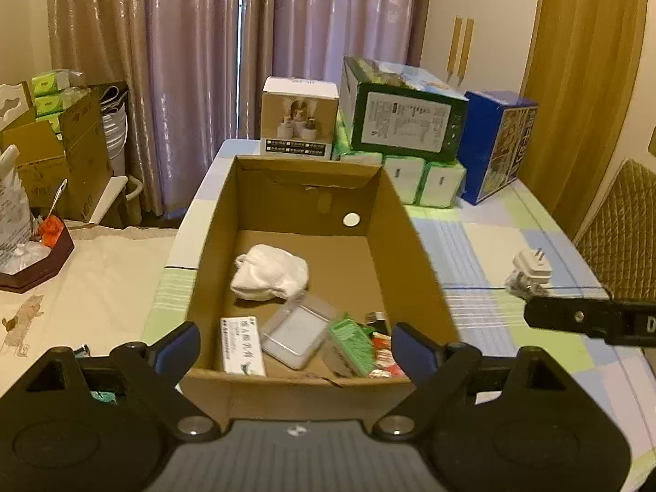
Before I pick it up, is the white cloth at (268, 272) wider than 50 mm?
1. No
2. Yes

2

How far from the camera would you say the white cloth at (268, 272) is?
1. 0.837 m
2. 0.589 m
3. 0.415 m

3

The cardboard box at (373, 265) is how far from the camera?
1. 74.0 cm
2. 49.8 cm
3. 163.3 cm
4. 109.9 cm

2

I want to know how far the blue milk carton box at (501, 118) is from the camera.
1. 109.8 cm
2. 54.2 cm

2

